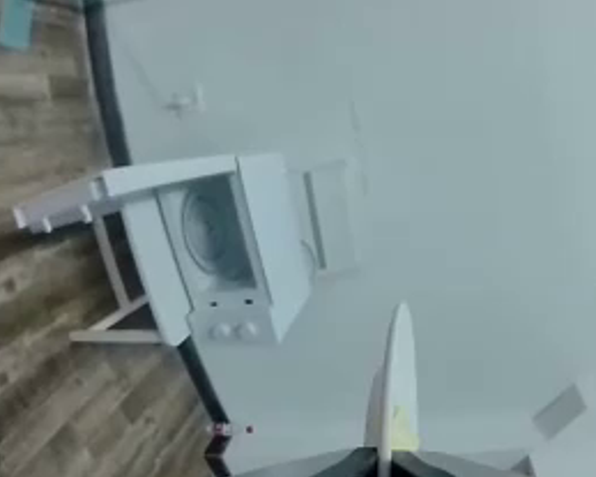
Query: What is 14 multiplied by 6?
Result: 84
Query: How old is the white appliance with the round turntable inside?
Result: The photo can't show how old the appliance is.
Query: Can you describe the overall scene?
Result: A tilted view shows a white microwave with its door open on a small white stand against a pale wall. The floor has a wood-plank look with a dark baseboard along the wall. A thin white object points into view from the gripper at the edge.
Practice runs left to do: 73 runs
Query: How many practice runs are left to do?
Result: 73 runs
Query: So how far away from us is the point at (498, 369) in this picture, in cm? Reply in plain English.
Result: Maybe 105.4 centimetres.
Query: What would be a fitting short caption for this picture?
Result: Open microwave in a tilted room
